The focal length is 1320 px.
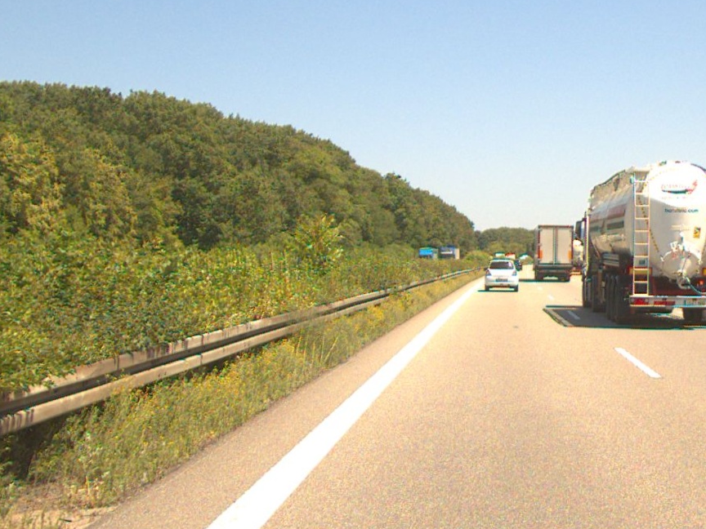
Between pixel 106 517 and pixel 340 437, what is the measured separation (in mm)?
3524

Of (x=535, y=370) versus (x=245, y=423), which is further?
(x=535, y=370)

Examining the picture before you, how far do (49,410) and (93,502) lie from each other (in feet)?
2.81

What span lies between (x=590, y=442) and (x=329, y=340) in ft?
29.3

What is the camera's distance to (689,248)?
94.1 ft

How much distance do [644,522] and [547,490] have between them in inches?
41.6

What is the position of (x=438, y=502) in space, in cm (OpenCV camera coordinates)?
(53, 142, 829)

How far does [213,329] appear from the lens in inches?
553

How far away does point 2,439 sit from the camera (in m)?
8.65

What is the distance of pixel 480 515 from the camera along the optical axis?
7.92 m

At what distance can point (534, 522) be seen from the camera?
7733 mm

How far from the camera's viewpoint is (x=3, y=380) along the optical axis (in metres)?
8.08

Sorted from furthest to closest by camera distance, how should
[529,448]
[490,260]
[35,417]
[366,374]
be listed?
[490,260]
[366,374]
[529,448]
[35,417]

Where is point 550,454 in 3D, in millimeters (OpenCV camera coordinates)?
(1551, 1433, 10314)

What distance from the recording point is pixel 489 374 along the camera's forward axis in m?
17.6

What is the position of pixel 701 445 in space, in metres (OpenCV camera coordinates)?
(2.87, 1.43, 10.69)

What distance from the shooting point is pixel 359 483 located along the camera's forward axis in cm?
906

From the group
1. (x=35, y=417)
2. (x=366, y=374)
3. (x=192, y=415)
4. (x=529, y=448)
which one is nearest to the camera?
(x=35, y=417)

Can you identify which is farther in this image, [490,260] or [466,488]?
[490,260]

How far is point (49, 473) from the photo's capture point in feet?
30.6

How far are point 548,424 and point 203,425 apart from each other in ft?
10.6

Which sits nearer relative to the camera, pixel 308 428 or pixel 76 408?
pixel 76 408

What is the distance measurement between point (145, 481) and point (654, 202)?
2130 cm
